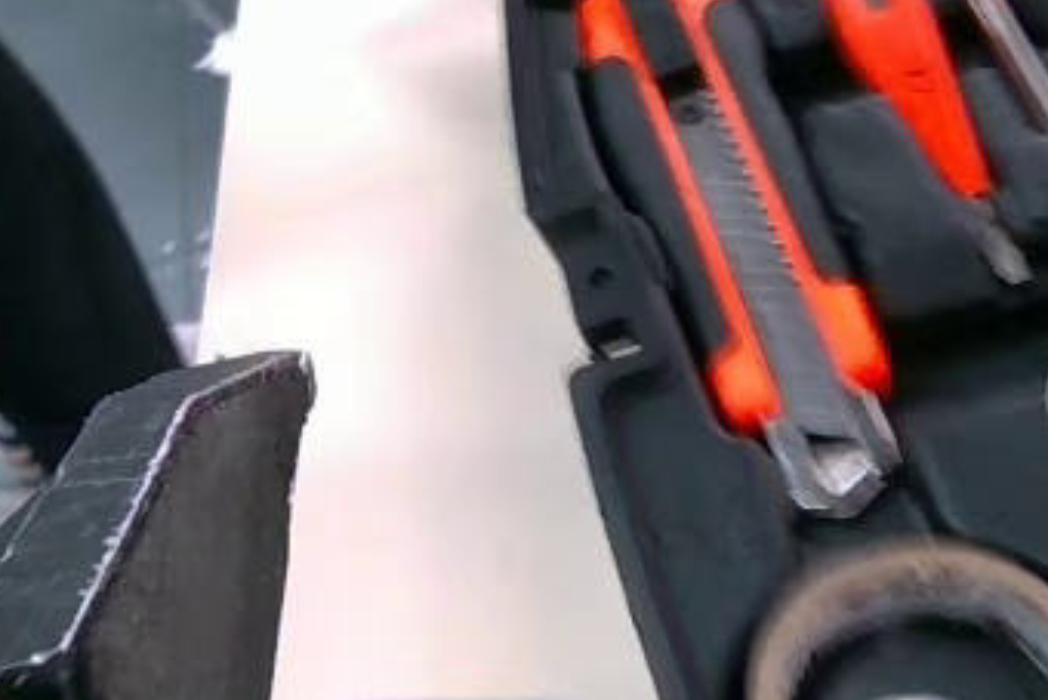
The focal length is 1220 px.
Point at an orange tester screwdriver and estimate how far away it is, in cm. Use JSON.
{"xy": [889, 38], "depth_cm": 23.9}
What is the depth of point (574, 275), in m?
0.215
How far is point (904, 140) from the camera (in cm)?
22.7
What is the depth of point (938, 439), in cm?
19.4
